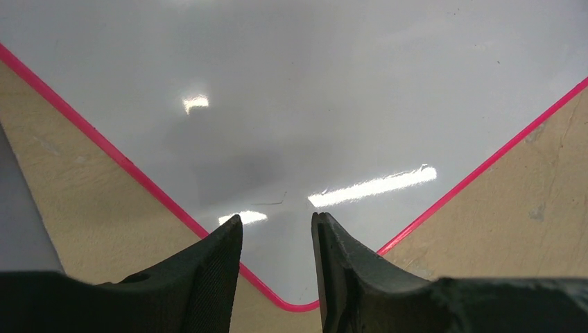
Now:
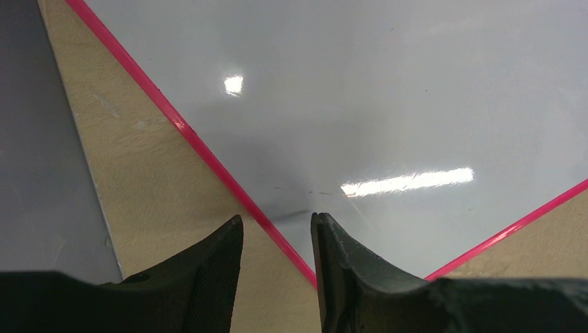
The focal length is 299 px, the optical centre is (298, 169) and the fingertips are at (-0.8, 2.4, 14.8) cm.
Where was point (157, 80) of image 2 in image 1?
[91, 119]
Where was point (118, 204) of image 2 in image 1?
[65, 233]
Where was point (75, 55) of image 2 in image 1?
[12, 103]
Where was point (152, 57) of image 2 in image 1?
[86, 100]
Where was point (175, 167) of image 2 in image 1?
[117, 194]
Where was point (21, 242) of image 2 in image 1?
out of view
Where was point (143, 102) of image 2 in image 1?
[82, 139]
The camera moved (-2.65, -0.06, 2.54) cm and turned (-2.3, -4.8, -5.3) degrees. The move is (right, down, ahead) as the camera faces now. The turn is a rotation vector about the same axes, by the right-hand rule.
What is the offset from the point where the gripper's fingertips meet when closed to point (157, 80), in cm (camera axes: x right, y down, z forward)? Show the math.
In image 1: (91, 119)
Lens distortion: small
With the camera's turn undone = (91, 119) rotated by (2.3, 4.8, 5.3) degrees = (130, 92)
Parallax in x = 130 − 157 = -27 px
Pixels from centre = 130 − 298 = -168 px
Depth = (focal length × move right − pixels from centre × move ahead) / parallax = (299 × (-2.65) − (-168) × 2.54) / (-27) = (-792.35 − (-426.72)) / (-27) = -365.63 / (-27) = 13.5 cm
Right of the camera = (x − centre x) × depth / focal length = (157 − 298) × 13.5 / 299 = -6.4 cm
Down from the camera = (y − centre y) × depth / focal length = (80 − 169) × 13.5 / 299 = -4.0 cm
Offset = (right, down, depth) − fingertips = (-6.4, -4.0, 13.5) − (-0.8, 2.4, 14.8) = (-5.6, -6.4, -1.3) cm
Between the fingers? no
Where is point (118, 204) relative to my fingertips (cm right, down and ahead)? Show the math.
In image 1: (65, 233)
Lens distortion: small
With the camera's turn undone = (65, 233) rotated by (2.3, 4.8, 5.3) degrees = (100, 198)
Parallax in x = 100 − 118 = -18 px
Pixels from centre = 100 − 298 = -198 px
Depth = (focal length × move right − pixels from centre × move ahead) / parallax = (299 × (-2.65) − (-198) × 2.54) / (-18) = (-792.35 − (-502.92)) / (-18) = -289.43 / (-18) = 16.1 cm
Right of the camera = (x − centre x) × depth / focal length = (118 − 298) × 16.1 / 299 = -9.7 cm
Down from the camera = (y − centre y) × depth / focal length = (204 − 169) × 16.1 / 299 = 1.9 cm
Offset = (right, down, depth) − fingertips = (-9.7, 1.9, 16.1) − (-0.8, 2.4, 14.8) = (-8.9, -0.5, 1.3) cm
Between the fingers? no
